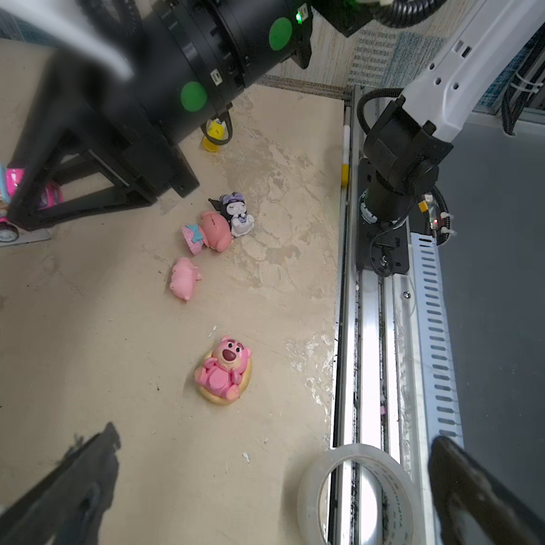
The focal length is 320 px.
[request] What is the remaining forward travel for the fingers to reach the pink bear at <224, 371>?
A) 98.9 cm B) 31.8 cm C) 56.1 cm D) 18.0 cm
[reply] D
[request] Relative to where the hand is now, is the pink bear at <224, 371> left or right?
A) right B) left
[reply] B
